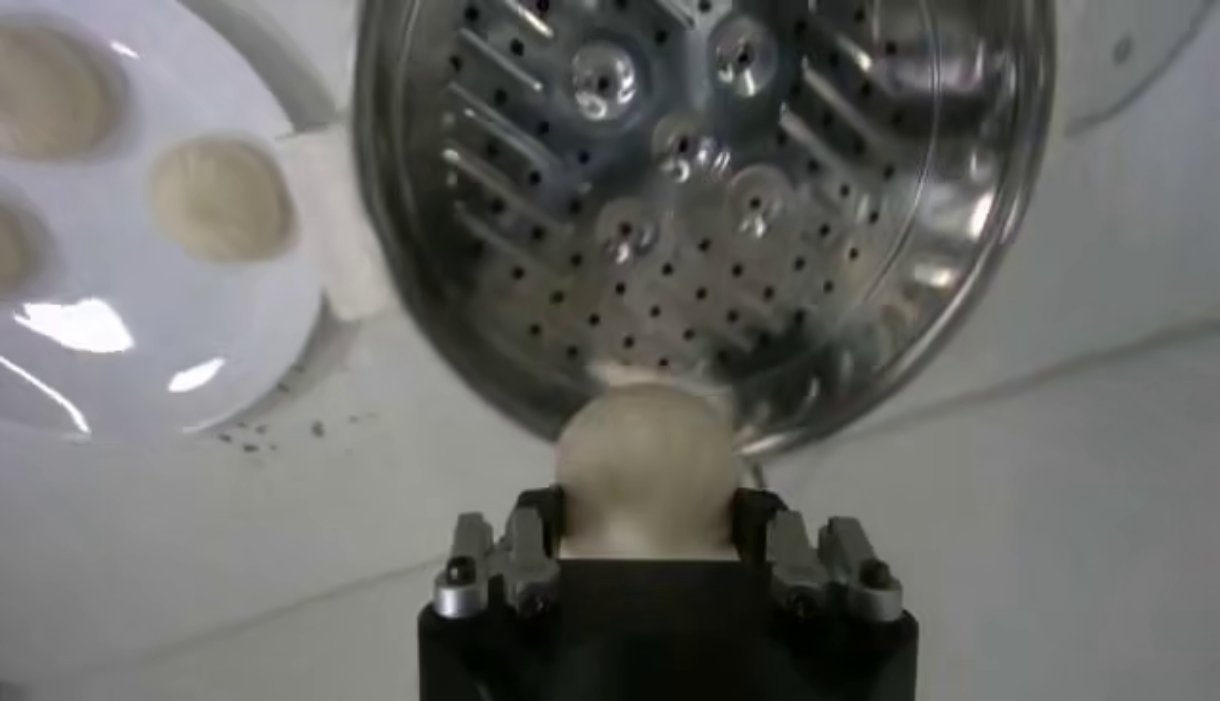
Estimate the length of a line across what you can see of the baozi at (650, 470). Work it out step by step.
Real span ≈ 6.6 cm
Edges: (557, 470), (740, 470)
Apparent span = 740 - 557 = 183 px
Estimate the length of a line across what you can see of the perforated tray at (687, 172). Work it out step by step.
Real span ≈ 29.6 cm
Edges: (376, 229), (1016, 229)
Apparent span = 1016 - 376 = 640 px
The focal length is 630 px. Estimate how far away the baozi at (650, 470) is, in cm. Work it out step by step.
Depth = focal length · real span / apparent span = 630 · 6.6 / 183 = 22.7 cm
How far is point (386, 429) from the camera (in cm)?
51.7
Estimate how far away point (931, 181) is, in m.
0.344
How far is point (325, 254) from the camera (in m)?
0.281
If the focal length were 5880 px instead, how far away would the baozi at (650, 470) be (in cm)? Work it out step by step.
Depth = focal length · real span / apparent span = 5880 · 6.6 / 183 = 212.1 cm
